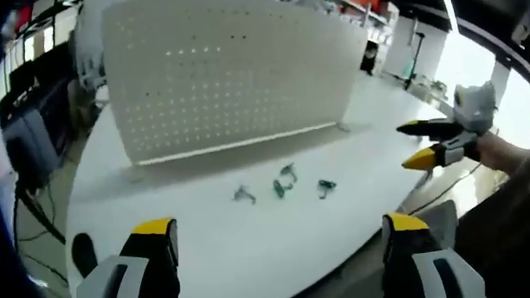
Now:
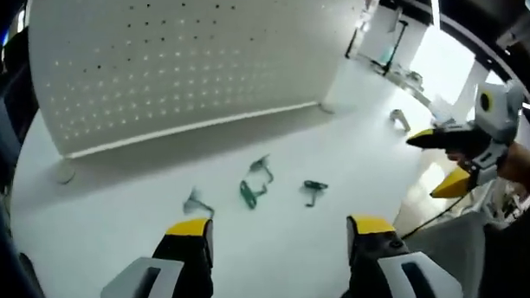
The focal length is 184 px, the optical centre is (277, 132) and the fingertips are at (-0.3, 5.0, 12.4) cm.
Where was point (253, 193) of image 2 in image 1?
[283, 188]
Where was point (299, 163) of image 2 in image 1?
[319, 168]
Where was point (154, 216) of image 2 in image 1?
[208, 204]
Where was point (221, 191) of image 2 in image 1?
[260, 186]
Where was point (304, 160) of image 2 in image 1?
[321, 167]
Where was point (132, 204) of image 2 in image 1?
[194, 195]
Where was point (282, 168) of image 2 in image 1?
[305, 172]
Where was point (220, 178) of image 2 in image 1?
[259, 178]
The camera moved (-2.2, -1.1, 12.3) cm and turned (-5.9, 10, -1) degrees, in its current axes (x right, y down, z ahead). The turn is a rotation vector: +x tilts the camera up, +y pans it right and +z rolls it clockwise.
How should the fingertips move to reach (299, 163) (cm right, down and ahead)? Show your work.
In image 1: (319, 168)
Lens distortion: too large to triangulate
Estimated depth ≈ 34.7 cm
Right of the camera = (x − centre x) × depth / focal length = (299 − 277) × 34.7 / 184 = 4.1 cm
Down from the camera = (y − centre y) × depth / focal length = (163 − 132) × 34.7 / 184 = 5.8 cm
Offset = (right, down, depth) − fingertips = (4.1, 5.8, 34.7) − (-0.3, 5.0, 12.4) = (4.4, 0.8, 22.3) cm
Between the fingers? no
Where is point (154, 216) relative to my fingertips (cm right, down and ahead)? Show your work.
In image 1: (208, 204)
Lens distortion: too large to triangulate
Estimated depth ≈ 18.7 cm
Right of the camera ≈ -16.5 cm
Down from the camera ≈ 11.1 cm
Offset = (right, down, depth) − fingertips = (-16.5, 11.1, 18.7) − (-0.3, 5.0, 12.4) = (-16.2, 6.1, 6.3) cm
Between the fingers? no
